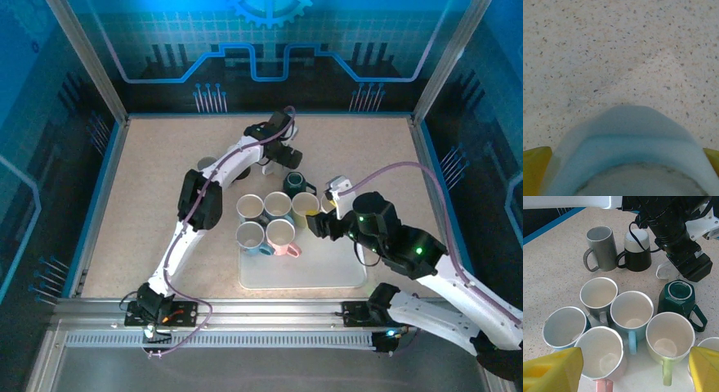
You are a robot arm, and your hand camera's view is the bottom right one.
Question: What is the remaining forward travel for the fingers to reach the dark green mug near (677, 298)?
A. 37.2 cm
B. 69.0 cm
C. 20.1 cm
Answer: C

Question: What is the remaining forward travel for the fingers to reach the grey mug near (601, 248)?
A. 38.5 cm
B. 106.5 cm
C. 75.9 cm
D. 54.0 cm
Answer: A

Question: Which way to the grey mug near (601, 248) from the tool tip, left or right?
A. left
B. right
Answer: A

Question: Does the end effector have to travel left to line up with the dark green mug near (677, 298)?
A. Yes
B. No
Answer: B

